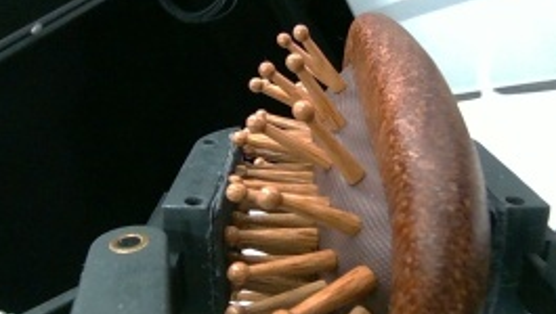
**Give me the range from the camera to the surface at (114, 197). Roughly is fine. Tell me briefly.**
Along the camera's viewing axis, the surface at (114, 197) is 1.3 m out.

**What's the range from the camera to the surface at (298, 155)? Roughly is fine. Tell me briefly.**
The camera is separated from the surface at (298, 155) by 0.1 m.

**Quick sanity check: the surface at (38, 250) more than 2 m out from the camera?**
Nope.

